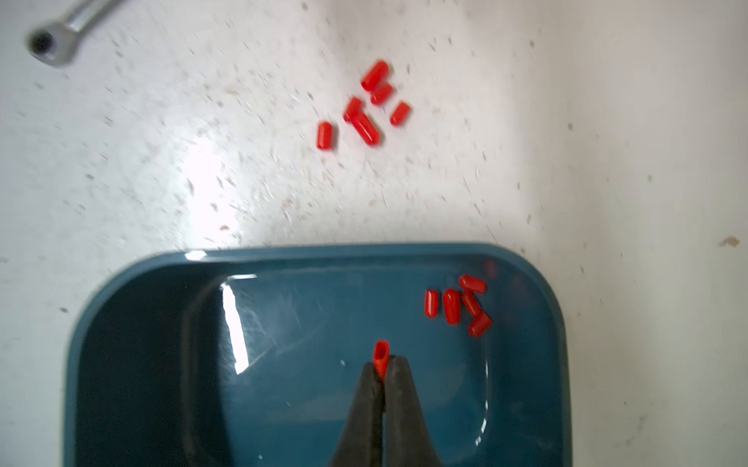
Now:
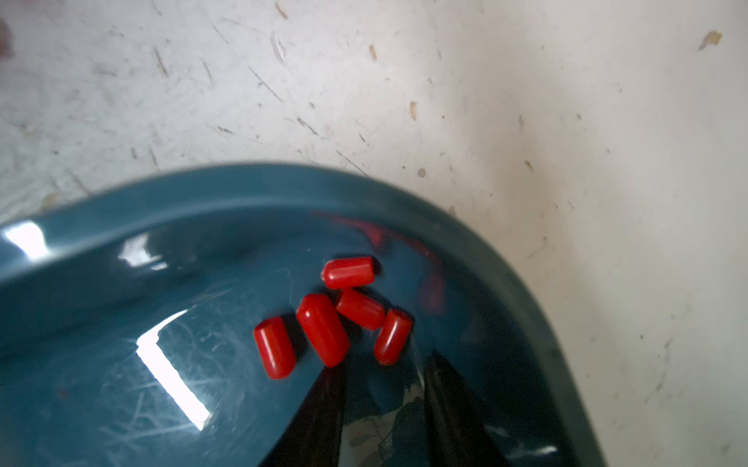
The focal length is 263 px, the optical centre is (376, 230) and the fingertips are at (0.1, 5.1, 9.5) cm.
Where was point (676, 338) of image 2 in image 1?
[650, 417]
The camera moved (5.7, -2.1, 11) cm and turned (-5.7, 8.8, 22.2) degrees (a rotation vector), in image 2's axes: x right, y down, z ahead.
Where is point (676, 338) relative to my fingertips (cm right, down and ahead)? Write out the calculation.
Match in image 1: (650, 417)
Lens distortion: small
Corrected for the turn = (650, 417) rotated by (5.7, -8.8, -22.2) degrees = (604, 271)
Shift in x = 604 - 676 = -72 px
Pixels from centre = 604 - 376 = 228 px
Depth = (focal length * move right - pixels from centre * move ahead) / shift = (263 * 5.7 - 228 * 11) / (-72) = (1499.1 - 2508) / (-72) = -1008.9 / (-72) = 14.0 cm
Right of the camera ~ 16.0 cm
Down from the camera ~ 5.4 cm
Offset = (right, down, depth) - fingertips = (16.0, 5.4, 14.0) - (0.1, 5.1, 9.5) = (15.9, 0.3, 4.5) cm
If I closed now, would that point be between the fingertips? no
